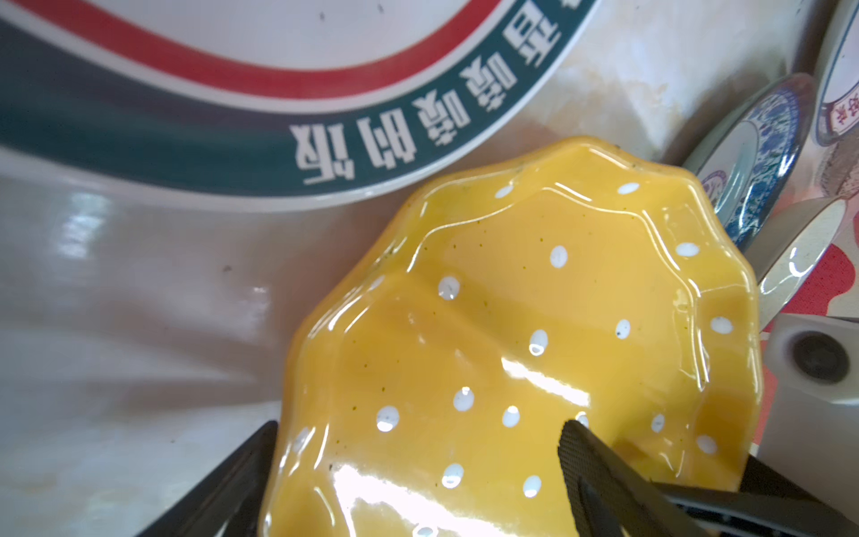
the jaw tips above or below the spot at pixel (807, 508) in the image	above
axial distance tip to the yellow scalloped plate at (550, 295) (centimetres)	4.7
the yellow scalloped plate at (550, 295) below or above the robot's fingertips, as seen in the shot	above
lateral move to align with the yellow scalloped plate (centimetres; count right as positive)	+5.6
